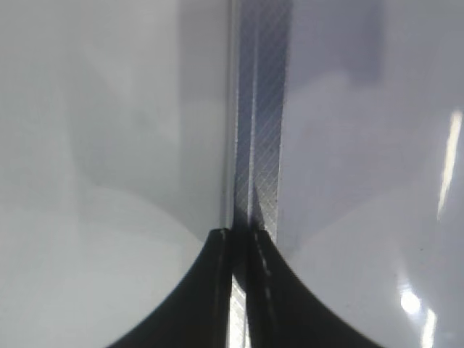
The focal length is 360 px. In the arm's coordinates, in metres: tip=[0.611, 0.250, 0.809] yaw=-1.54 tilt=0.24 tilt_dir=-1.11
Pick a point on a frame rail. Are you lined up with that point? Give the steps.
Frame rail: at (261, 130)
Where the gripper would land: (236, 249)
Gap right in the image ≈ 0.005 m
Gap up in the image ≈ 0.044 m
Image right, in the arm's axes = (cos(yaw), sin(yaw)) = (cos(-1.54), sin(-1.54)) = (0.031, -1.000)
Image up, in the arm's axes = (-sin(yaw), cos(yaw)) = (1.000, 0.031)
Move = gap right · image right + gap up · image up = 0.005 · (0.031, -1.000) + 0.044 · (1.000, 0.031) = (0.044, -0.004) m
New position = tip + move = (0.611, 0.250) + (0.044, -0.004) = (0.655, 0.246) m
Distance to move = √(0.044² + (-0.004)²) = 0.044 m
Lined up (within 0.02 m)? 0.044 ≥ 0.02, so no
